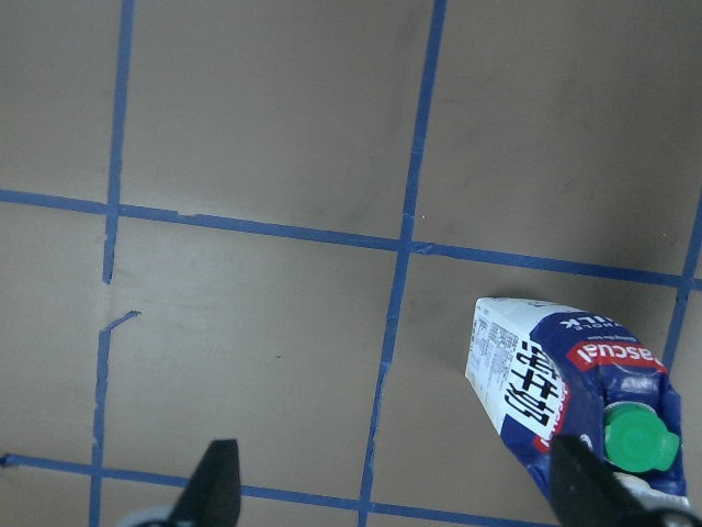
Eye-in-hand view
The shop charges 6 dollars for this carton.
### Which has more distance from the camera: the surface at column 250, row 309 or the milk located at column 569, row 385?
the surface at column 250, row 309

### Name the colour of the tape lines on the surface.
Blue

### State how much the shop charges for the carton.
6 dollars

### Depth estimate for the surface at column 512, row 262, please.
42.6 cm

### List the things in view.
Milk carton, blue tape lines, gripper fingers

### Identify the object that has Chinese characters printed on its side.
It is a carton of milk.

